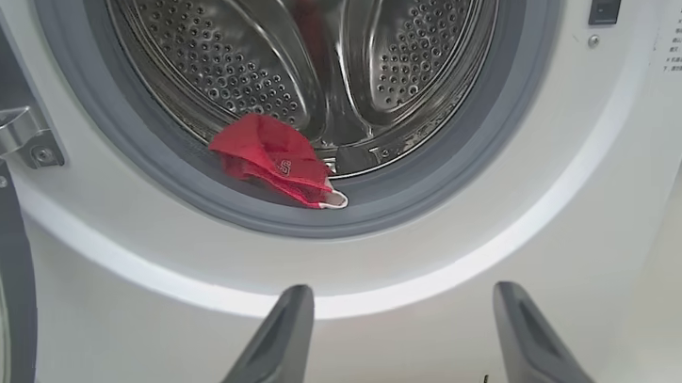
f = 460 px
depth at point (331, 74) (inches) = 24.9
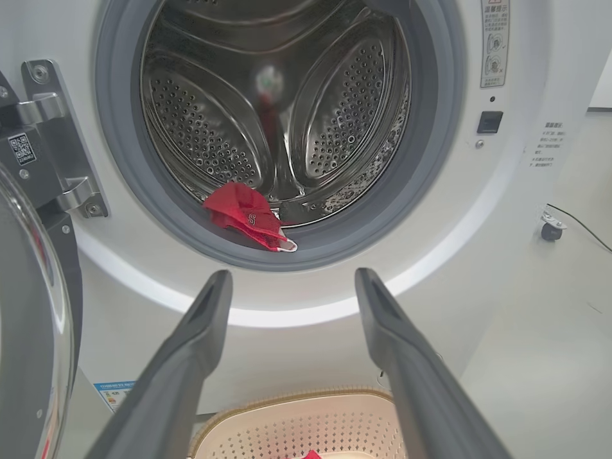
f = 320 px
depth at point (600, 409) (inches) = 20.6
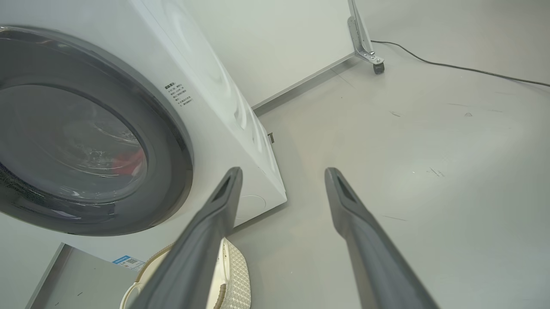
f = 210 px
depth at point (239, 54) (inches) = 34.8
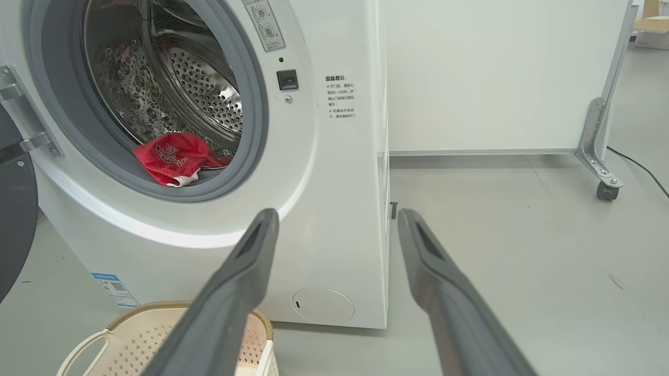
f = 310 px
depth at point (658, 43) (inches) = 78.6
